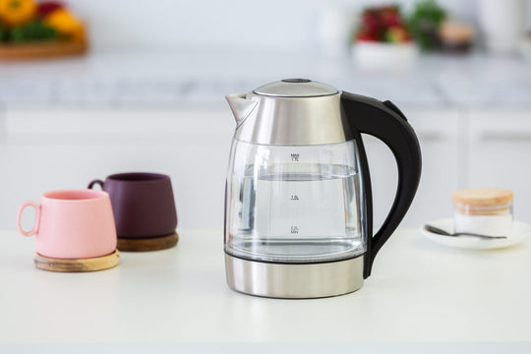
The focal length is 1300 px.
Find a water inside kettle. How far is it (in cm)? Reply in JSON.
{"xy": [296, 213], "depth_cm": 141.7}
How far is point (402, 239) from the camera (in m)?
1.69
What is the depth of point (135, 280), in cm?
149.3
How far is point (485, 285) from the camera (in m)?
1.48
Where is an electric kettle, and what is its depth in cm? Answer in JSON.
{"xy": [309, 189], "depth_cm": 141.9}
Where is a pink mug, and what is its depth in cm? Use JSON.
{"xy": [73, 224], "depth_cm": 150.8}
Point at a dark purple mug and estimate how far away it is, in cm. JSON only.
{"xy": [141, 204], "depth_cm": 161.2}
